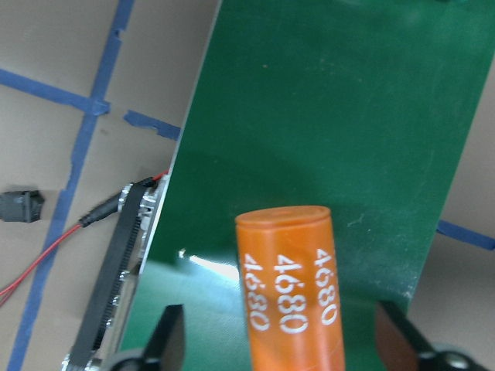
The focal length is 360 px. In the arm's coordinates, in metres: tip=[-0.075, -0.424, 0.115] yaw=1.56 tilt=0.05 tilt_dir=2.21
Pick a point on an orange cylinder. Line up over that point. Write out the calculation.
Orange cylinder: at (291, 294)
Spot straight below the gripper: (277, 315)
Offset right in the image ≈ 0.005 m
Offset up in the image ≈ 0.013 m
Image right, in the arm's axes = (cos(yaw), sin(yaw)) = (cos(1.56), sin(1.56)) = (0.011, 1.000)
Image up, in the arm's axes = (-sin(yaw), cos(yaw)) = (-1.000, 0.011)
Move = offset right · image right + offset up · image up = 0.005 · (0.011, 1.000) + 0.013 · (-1.000, 0.011) = (-0.013, 0.005) m
Goal = tip + move = (-0.075, -0.424) + (-0.013, 0.005) = (-0.088, -0.419) m
Distance to move = √((-0.013)² + 0.005²) = 0.014 m
Lined up before moving (within 0.02 m)? 0.014 < 0.02, so yes
